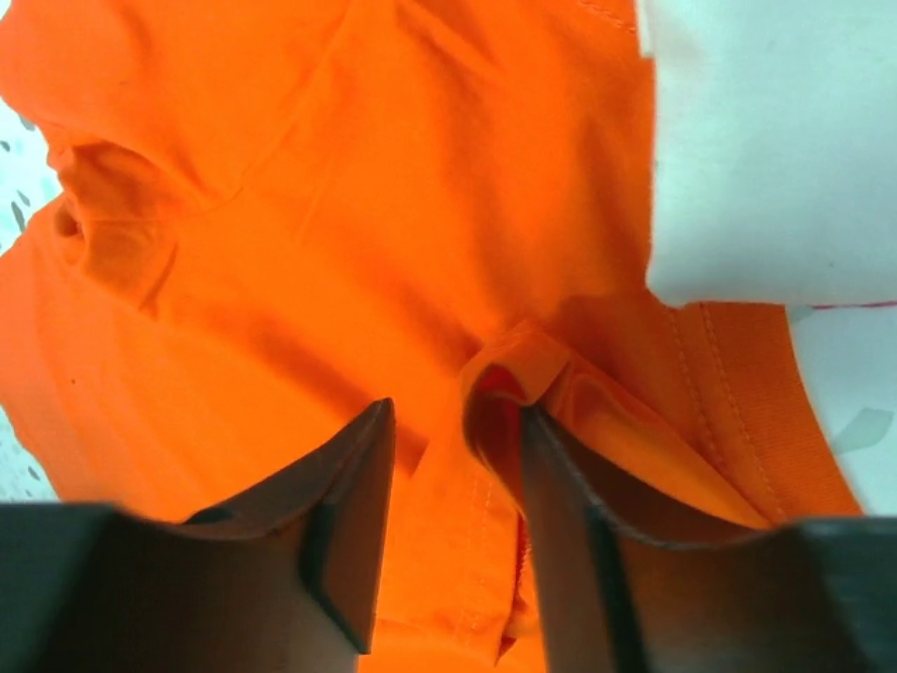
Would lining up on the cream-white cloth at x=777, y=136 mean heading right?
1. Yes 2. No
1
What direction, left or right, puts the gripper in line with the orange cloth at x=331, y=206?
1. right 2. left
2
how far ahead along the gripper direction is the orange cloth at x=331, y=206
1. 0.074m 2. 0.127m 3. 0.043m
1
